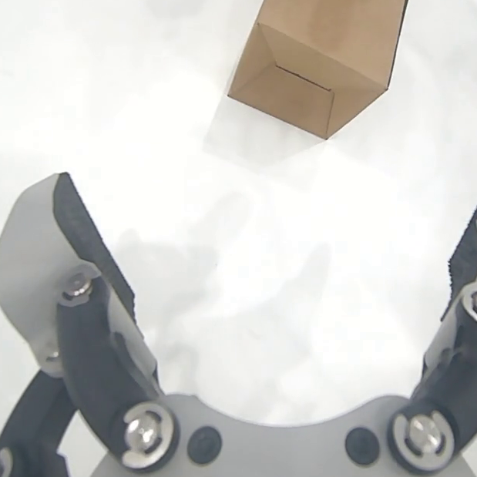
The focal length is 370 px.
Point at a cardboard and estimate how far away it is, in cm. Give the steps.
Position in the image: (319, 53)
Endpoints: (262, 3), (395, 56)
Apparent size = √((395 − 262)² + (56 − 3)²) = 143 px
True size ≈ 8.2 cm
Depth = focal length × true size / apparent size = 370 × 8.2 / 143 = 21.2 cm
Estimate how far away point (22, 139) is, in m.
0.20
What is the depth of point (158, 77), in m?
0.24
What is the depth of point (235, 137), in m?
0.25
